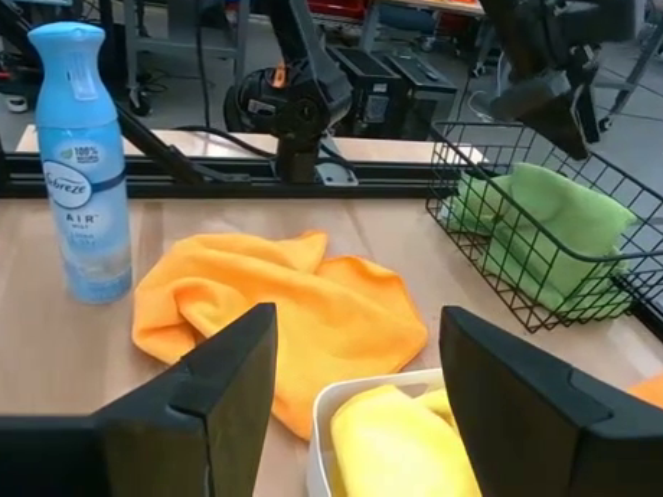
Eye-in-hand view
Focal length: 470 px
To be in line with the blue bottle, the fingertips should slide 18.4 cm left.
